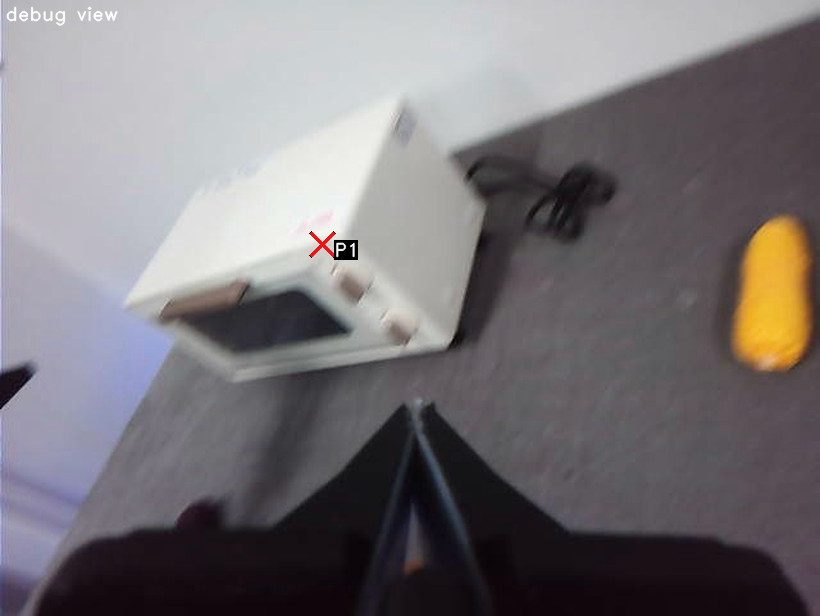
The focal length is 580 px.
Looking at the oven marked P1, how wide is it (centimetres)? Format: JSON {"estimate_cm": 26.7}
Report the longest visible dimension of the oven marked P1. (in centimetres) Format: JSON {"estimate_cm": 40.1}
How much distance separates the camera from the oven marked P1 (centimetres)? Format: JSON {"estimate_cm": 49.0}
